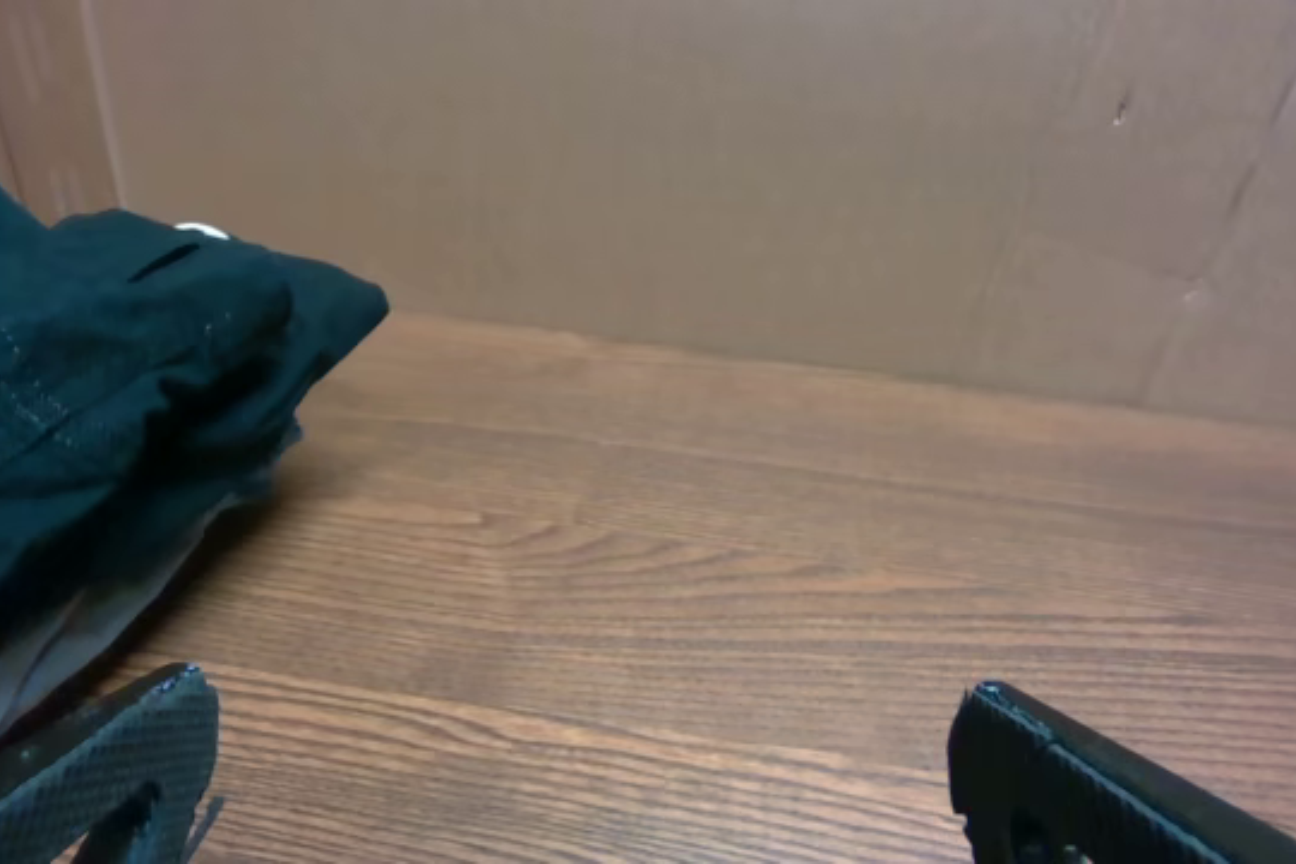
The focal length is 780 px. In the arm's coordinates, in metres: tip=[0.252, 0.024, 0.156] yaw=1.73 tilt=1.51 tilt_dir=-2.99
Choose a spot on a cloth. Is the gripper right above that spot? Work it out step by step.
Cloth: pixel (73, 363)
Where the gripper would land: below the picture
Offset right in the picture ≈ -0.143 m
Offset up in the picture ≈ 0.132 m
Picture right, in the arm's axes = (cos(yaw), sin(yaw)) = (cos(1.73), sin(1.73)) = (-0.159, 0.987)
Picture up, in the arm's axes = (-sin(yaw), cos(yaw)) = (-0.987, -0.159)
Move = offset right × picture right + offset up × picture up = -0.143 × (-0.159, 0.987) + 0.132 × (-0.987, -0.159) = (-0.108, -0.162) m
Goal = tip + move = (0.252, 0.024) + (-0.108, -0.162) = (0.144, -0.138) m
Length of the move = √((-0.108)² + (-0.162)²) = 0.195 m
Lined up (within 0.02 m)? 0.195 ≥ 0.02, so no
